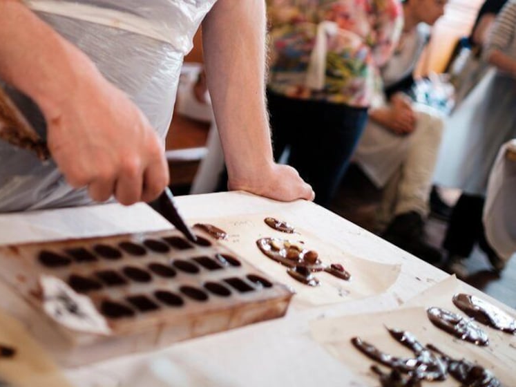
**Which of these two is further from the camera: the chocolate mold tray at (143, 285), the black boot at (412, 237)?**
The black boot.

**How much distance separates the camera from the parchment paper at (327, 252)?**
~953mm.

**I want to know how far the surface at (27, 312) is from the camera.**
~670mm.

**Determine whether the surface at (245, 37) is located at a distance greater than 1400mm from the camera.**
Nope.

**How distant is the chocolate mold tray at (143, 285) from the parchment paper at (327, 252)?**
~302mm.

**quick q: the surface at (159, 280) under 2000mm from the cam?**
Yep.

